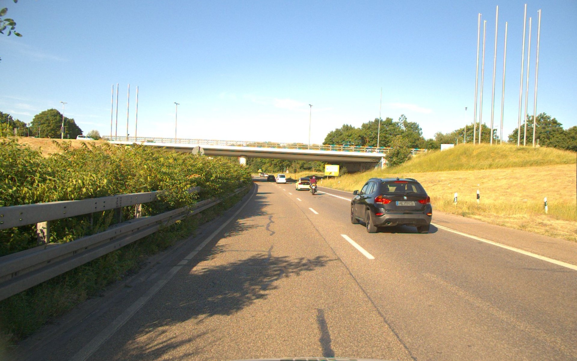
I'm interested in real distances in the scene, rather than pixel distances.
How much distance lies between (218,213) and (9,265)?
14151 millimetres

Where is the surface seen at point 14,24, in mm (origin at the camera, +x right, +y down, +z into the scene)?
(-1788, -933, 3111)

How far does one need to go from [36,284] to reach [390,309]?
387cm

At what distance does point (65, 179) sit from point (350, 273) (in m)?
4.51

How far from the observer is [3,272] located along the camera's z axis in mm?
4050

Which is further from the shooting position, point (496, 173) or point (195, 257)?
point (496, 173)

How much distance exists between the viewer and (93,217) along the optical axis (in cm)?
698

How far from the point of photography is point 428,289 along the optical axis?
6868mm

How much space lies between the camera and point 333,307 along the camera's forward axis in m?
5.84

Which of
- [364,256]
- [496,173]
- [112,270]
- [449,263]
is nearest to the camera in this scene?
[112,270]

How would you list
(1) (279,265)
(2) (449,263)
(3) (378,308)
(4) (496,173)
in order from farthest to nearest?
(4) (496,173), (2) (449,263), (1) (279,265), (3) (378,308)

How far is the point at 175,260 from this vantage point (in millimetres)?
8989

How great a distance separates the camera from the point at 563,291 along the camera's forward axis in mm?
6817

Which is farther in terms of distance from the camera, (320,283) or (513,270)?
(513,270)

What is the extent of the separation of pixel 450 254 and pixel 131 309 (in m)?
6.85

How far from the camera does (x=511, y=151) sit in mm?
63616

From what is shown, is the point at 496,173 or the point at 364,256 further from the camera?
the point at 496,173

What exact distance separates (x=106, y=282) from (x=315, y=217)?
13.0 metres

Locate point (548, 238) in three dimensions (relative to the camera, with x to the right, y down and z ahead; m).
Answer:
(6.87, 1.57, 13.07)

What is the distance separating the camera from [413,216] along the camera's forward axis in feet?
41.2

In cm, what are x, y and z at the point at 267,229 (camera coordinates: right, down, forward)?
(-79, 149, 1474)

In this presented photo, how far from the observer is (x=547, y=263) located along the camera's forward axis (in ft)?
30.0

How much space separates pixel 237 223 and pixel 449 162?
5360 centimetres
